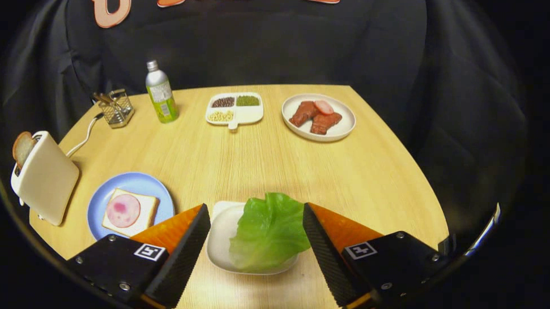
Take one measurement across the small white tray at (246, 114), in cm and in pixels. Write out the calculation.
Physical size ≈ 16.3 cm
Edges: (205, 112), (263, 109)
Size in pixels = √((263 - 205)² + (112 - 109)²) = 58 px
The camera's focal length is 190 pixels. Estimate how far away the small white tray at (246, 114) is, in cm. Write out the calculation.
Distance = focal length · physical size / size in pixels = 190 · 16.3 / 58 = 53.4 cm
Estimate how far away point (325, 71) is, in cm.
66.5
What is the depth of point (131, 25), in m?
0.523
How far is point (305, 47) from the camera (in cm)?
60.3
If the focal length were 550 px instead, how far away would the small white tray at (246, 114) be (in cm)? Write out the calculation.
Distance = focal length · physical size / size in pixels = 550 · 16.3 / 58 = 154.6 cm
